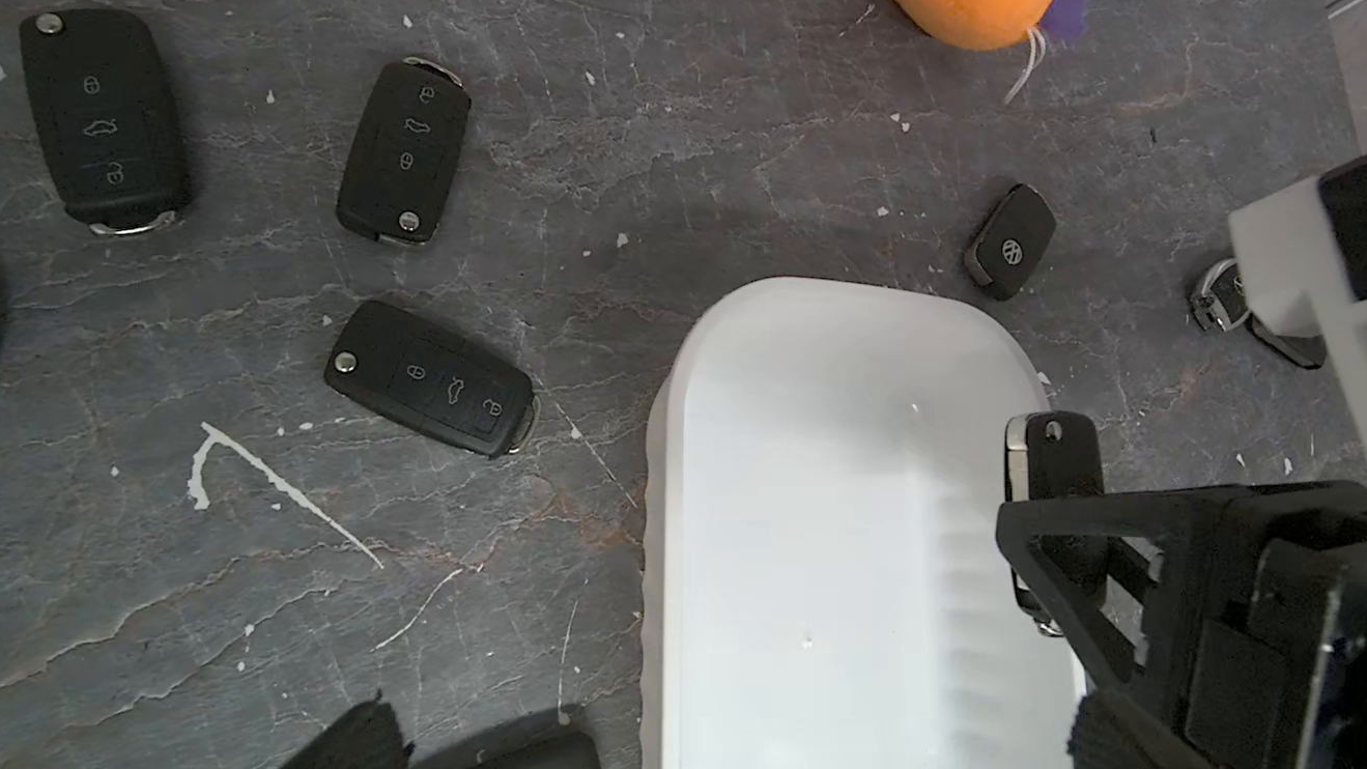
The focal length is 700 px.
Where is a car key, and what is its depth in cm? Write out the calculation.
Position in the image: (100, 96)
Endpoints: (80, 9), (132, 233)
Apparent size = √((132 - 80)² + (233 - 9)²) = 230 px
True size ≈ 6.8 cm
Distance from the camera = focal length × true size / apparent size = 700 × 6.8 / 230 = 20.7 cm
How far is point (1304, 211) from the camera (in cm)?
16.0
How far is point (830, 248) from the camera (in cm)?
33.3
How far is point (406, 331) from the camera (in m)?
0.24
